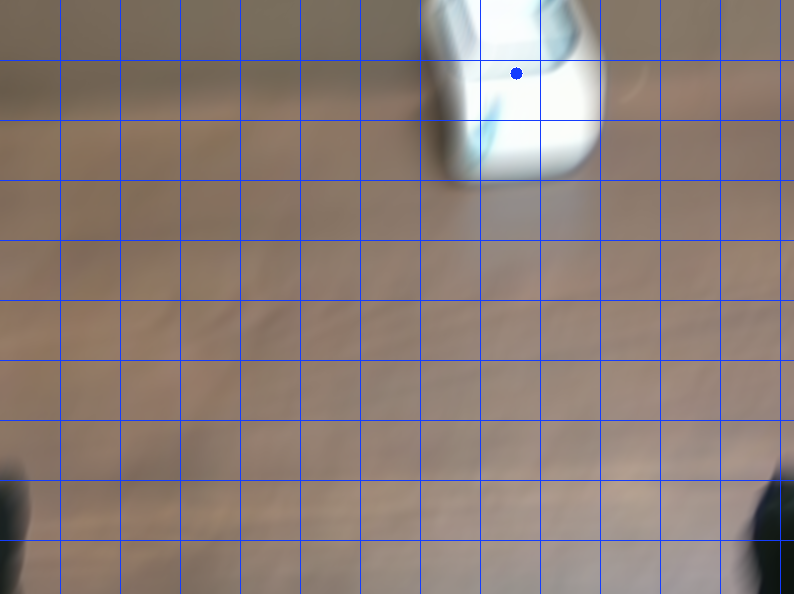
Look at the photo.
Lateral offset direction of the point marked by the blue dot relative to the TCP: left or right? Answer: Right
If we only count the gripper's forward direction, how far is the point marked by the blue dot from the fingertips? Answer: ~405 millimeters
